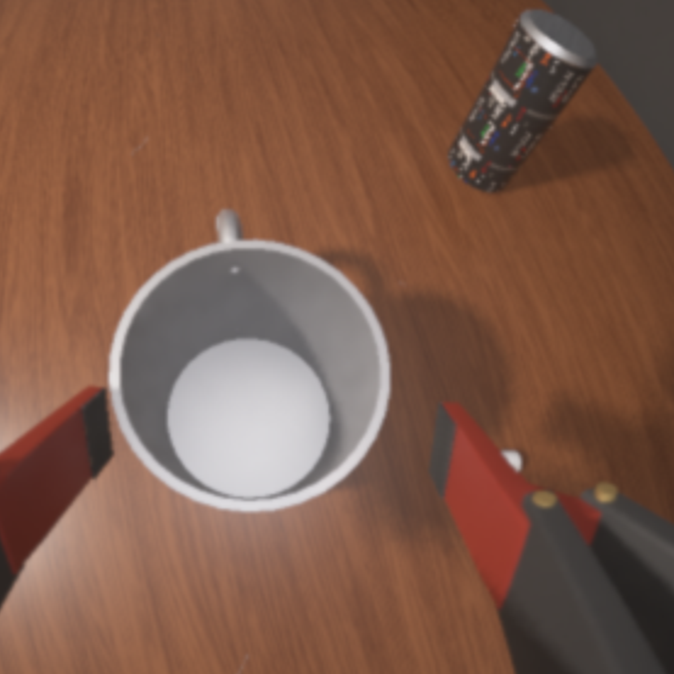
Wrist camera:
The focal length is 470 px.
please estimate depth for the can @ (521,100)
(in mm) 236 millimeters.
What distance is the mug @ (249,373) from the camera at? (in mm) 243 millimeters.
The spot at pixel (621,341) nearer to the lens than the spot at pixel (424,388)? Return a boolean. False
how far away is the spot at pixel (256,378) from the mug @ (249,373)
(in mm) 5 millimeters.
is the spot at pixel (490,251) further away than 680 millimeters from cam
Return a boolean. False
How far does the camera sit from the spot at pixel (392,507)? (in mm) 237 millimeters.
